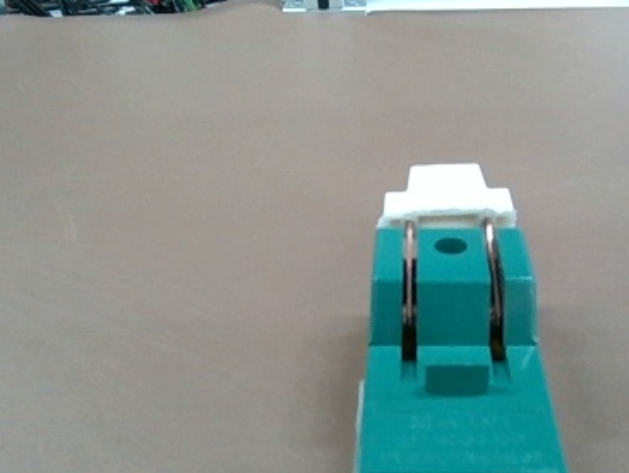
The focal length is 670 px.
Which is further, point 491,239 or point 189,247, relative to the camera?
point 189,247

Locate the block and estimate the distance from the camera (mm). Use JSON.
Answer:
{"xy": [460, 432], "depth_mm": 136}

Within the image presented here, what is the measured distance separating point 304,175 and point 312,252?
0.074 meters

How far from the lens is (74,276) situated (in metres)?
0.268

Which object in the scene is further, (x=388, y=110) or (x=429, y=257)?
(x=388, y=110)

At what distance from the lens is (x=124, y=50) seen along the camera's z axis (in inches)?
22.38

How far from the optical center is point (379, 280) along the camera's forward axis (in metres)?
0.164

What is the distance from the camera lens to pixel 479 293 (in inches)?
6.22

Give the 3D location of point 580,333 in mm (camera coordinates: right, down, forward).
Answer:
(88, 32, 209)

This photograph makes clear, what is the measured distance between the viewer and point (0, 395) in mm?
211

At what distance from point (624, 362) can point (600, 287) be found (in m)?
0.042

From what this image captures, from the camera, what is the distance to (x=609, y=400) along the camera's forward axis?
18.2 centimetres

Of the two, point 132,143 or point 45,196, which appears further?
point 132,143

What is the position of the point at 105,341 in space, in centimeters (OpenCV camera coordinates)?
(-6.8, 3.5, 22.9)

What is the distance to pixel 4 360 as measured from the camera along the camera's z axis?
225 mm

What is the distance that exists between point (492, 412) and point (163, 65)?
441 mm

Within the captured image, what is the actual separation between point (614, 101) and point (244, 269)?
276 millimetres

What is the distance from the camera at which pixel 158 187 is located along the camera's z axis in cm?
33.4
